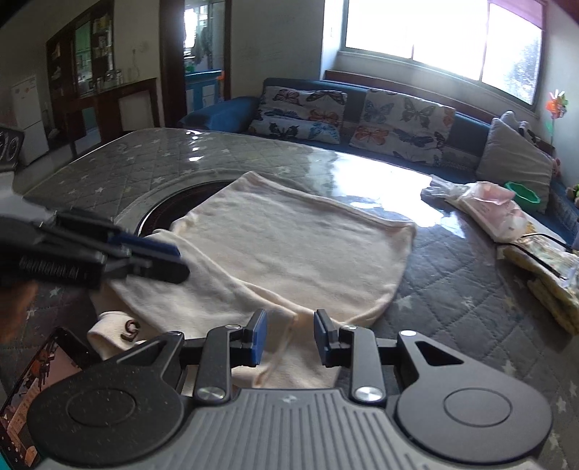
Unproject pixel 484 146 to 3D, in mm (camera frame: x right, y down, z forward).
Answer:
(1363, -721, 1412)

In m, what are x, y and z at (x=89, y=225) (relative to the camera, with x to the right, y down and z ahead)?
(-0.151, -0.018, 0.162)

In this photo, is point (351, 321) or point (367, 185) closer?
point (351, 321)

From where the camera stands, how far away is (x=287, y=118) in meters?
1.665

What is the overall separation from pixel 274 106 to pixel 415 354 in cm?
196.1

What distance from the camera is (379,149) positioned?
1.575m

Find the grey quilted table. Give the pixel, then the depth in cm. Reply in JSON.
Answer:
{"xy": [452, 296], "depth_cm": 26.4}

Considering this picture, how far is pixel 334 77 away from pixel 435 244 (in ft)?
6.802

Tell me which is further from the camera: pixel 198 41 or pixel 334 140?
pixel 198 41

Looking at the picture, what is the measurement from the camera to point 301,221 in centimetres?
35.6

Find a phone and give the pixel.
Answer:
(33, 383)

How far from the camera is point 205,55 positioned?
321.2cm

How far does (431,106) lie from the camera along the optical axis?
4.579 feet

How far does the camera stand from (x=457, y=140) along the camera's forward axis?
1473 millimetres

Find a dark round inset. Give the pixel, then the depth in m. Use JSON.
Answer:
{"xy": [174, 206], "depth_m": 0.385}

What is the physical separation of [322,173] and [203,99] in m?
3.439

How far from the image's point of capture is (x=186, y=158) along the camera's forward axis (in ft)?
1.714

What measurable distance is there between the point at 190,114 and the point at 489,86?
2.643 metres

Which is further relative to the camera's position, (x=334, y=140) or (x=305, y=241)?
(x=334, y=140)

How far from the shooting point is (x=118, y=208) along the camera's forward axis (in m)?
0.374
